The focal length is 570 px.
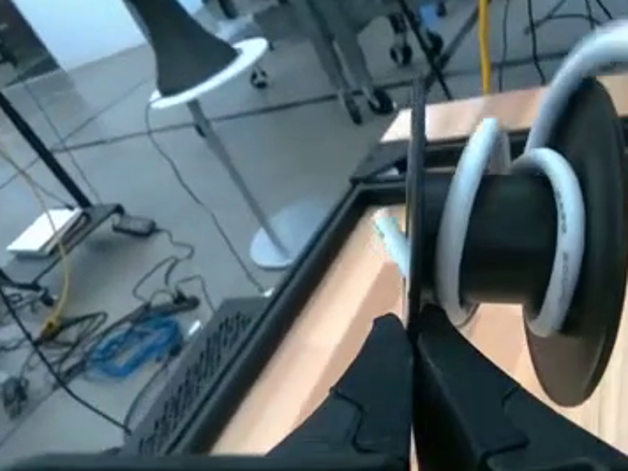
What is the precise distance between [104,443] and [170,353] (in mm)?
317

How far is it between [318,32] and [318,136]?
46.7cm

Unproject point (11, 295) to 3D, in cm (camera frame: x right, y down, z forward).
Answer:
(-132.3, 26.5, 261.0)

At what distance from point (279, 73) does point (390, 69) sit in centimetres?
109.3

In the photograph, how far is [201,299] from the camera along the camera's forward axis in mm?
2006

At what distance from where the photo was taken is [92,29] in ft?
17.258

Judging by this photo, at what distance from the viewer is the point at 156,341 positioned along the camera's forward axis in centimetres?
189.8

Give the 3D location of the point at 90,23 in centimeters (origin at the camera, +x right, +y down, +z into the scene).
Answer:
(-196.1, -187.3, 523.0)

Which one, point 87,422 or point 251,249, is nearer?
point 87,422

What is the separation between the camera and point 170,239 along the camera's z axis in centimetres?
249.7

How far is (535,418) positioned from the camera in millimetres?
63

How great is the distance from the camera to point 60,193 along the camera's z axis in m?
3.190

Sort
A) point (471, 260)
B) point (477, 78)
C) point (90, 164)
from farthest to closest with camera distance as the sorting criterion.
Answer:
1. point (90, 164)
2. point (477, 78)
3. point (471, 260)

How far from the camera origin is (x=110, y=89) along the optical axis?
488.6 centimetres

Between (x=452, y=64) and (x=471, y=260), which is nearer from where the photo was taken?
(x=471, y=260)

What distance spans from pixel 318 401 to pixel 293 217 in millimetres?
1750

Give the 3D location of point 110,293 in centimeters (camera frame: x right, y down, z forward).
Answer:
(-80.4, 23.2, 233.6)

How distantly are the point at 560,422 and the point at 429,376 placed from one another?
0.021m

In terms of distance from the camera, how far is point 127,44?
5329 mm

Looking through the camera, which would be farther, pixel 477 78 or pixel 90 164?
pixel 90 164

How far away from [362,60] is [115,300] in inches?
55.57

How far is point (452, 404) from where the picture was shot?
70mm

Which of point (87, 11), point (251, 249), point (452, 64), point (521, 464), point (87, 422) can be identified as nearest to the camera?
point (521, 464)
